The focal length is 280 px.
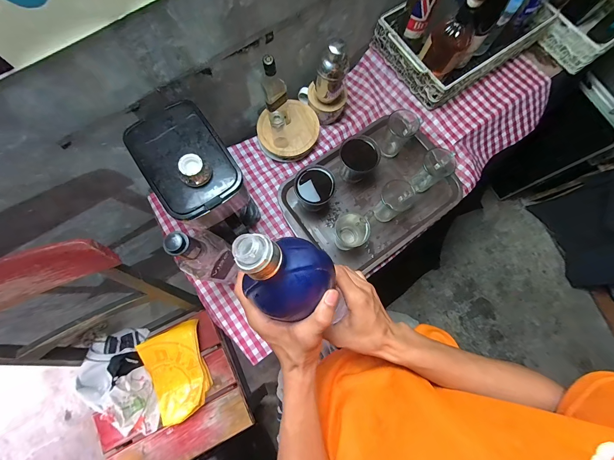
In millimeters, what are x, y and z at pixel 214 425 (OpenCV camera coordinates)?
(-271, 571, 810)

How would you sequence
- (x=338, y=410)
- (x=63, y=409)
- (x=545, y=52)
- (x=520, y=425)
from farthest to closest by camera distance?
1. (x=63, y=409)
2. (x=545, y=52)
3. (x=338, y=410)
4. (x=520, y=425)

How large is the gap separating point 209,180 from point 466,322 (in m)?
1.323

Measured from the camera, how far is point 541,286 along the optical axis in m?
1.326

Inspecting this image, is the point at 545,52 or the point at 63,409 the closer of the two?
the point at 545,52

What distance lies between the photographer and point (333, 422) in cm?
36.1

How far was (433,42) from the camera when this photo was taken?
640 mm

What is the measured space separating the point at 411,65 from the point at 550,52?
1.409 feet

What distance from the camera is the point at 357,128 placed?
0.736m

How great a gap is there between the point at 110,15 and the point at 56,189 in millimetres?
358

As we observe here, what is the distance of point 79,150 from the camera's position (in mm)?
494

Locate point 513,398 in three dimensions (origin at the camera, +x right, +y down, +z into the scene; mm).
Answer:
(239, 195, 321)

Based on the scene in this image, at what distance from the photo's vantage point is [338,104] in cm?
69.1

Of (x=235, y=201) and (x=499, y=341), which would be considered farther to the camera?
(x=499, y=341)

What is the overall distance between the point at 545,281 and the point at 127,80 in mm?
1747

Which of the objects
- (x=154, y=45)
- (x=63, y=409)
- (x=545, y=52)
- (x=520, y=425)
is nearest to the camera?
(x=520, y=425)

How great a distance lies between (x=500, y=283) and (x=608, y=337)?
47.8cm

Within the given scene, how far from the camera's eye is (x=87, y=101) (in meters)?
0.430

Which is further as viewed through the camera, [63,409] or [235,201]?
[63,409]

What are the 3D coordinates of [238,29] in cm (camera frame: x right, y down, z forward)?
(-12.0, -35.3, 48.6)

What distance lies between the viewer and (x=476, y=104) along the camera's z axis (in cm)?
72.5

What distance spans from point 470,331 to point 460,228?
1.576 ft

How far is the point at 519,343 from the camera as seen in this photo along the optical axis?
125.1 centimetres
